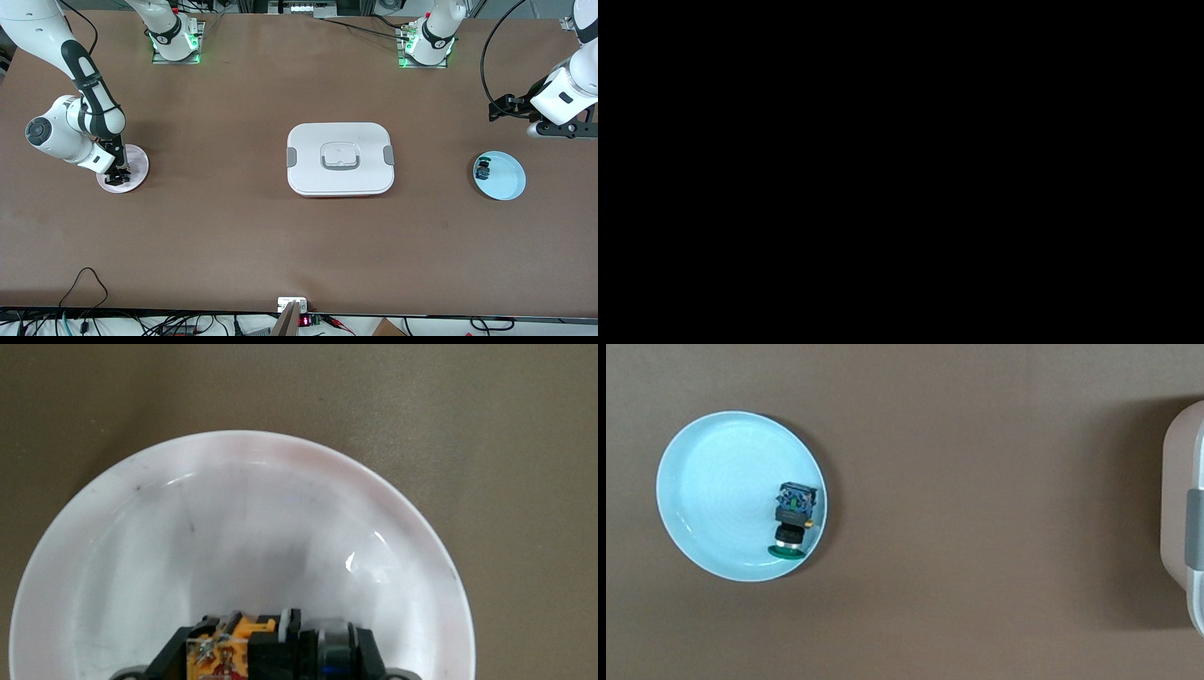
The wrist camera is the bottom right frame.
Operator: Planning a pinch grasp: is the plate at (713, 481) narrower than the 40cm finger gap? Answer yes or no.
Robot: Yes
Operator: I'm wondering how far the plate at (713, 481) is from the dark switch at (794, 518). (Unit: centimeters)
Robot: 11.1cm
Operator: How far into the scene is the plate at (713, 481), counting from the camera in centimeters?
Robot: 54.9cm
